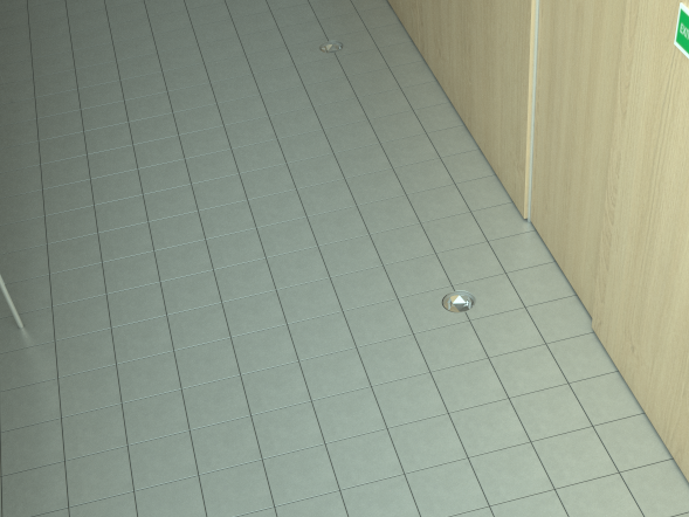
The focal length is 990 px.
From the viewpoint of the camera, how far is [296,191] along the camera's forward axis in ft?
22.1

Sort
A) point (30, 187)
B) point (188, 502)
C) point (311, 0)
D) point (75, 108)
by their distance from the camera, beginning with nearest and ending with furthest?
point (188, 502), point (30, 187), point (75, 108), point (311, 0)

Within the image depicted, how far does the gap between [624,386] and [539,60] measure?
1771 millimetres

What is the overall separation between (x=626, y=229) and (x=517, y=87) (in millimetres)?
1473

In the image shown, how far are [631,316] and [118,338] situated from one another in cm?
282

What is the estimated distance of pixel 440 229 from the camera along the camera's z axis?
20.5ft

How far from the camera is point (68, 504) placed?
4775 mm

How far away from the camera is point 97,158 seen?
7330 mm

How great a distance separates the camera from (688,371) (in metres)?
4.30

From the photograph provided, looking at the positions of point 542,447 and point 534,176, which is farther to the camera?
point 534,176

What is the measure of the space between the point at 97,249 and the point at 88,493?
6.67 feet

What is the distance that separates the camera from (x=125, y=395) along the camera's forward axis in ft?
17.6

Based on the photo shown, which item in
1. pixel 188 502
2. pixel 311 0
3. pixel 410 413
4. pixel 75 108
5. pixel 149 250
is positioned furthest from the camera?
pixel 311 0

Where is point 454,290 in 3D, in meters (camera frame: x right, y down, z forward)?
(0.63, 0.19, 5.78)

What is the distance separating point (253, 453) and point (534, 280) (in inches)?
76.6

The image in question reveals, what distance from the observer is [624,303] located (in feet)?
16.1

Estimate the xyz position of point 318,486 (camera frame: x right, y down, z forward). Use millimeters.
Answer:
(-129, 1074, 4697)

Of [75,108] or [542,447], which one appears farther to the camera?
[75,108]

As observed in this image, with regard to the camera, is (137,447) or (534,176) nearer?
(137,447)

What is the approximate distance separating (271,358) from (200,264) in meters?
1.01

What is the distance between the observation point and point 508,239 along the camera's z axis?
611 centimetres

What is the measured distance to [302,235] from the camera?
20.9 feet

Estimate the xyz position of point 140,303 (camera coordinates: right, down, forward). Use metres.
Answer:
(-1.19, 0.27, 5.99)
